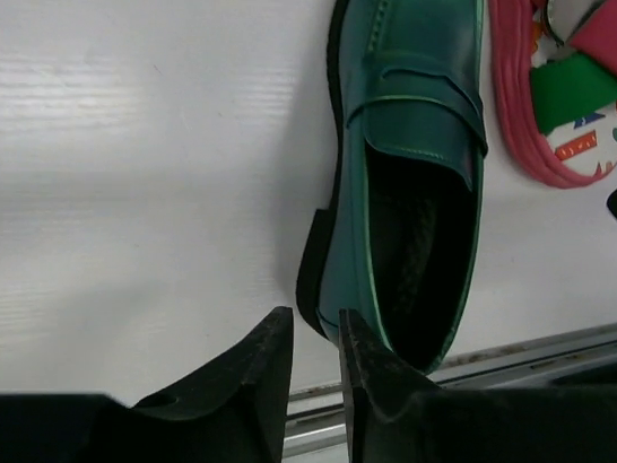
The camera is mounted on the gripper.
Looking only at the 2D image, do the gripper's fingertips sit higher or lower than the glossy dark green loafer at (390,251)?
In the 2D image, the gripper's fingertips appear lower than the glossy dark green loafer at (390,251).
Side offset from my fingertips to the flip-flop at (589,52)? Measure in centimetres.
Around 16.7 centimetres right.
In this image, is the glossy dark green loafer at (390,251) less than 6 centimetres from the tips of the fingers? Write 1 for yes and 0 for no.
0
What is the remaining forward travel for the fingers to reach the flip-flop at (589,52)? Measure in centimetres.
I'd say 19.5 centimetres.
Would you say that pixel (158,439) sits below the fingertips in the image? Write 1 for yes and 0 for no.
1.
